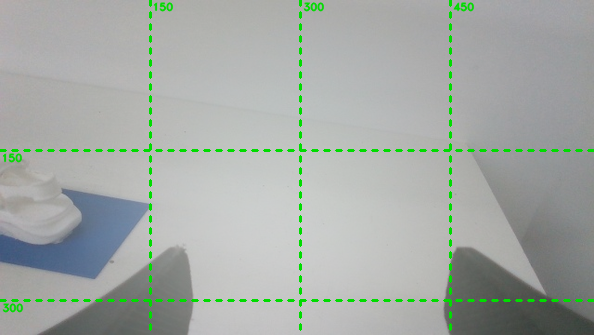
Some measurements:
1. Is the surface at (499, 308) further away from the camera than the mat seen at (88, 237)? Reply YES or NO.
NO
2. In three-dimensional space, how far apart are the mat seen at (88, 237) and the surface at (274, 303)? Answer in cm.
about 16.7 cm
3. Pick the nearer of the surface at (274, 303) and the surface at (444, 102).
the surface at (274, 303)
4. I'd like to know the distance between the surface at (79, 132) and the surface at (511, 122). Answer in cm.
about 58.2 cm
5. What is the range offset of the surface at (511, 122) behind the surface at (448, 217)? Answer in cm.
about 14.9 cm
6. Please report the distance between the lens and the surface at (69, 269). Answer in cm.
about 32.2 cm
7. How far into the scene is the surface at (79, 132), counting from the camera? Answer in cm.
about 51.9 cm
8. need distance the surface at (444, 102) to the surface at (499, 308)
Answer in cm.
about 55.1 cm
